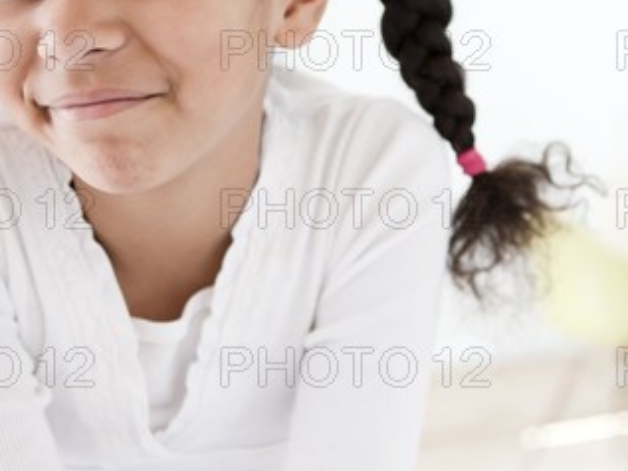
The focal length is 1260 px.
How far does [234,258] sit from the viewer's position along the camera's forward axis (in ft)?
3.15

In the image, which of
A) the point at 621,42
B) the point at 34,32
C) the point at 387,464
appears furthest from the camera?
the point at 621,42

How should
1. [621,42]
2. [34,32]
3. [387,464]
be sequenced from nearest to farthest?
[34,32], [387,464], [621,42]

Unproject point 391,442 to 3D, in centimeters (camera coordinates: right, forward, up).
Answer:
(6, 93, -15)

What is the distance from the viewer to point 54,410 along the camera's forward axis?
97 cm

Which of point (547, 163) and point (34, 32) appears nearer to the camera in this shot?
point (34, 32)

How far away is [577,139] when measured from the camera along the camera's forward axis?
3894 millimetres

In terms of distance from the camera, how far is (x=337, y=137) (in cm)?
99

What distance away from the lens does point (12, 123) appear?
37.1 inches

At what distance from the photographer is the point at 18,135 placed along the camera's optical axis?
94 cm

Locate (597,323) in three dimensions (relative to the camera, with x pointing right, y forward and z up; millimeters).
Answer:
(662, 2902, -206)

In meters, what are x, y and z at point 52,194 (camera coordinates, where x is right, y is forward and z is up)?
(-0.19, 0.92, 0.03)

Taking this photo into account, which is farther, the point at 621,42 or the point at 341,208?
the point at 621,42

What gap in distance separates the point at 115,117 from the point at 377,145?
250 mm

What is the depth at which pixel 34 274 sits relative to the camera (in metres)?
0.92

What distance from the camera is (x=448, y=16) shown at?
97cm

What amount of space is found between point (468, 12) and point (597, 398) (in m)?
1.19

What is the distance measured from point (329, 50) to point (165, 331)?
2436mm

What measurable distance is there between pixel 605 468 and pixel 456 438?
407 mm

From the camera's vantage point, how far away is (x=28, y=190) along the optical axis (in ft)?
3.02

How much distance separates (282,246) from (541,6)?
2.97 metres

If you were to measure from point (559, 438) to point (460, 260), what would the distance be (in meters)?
2.37
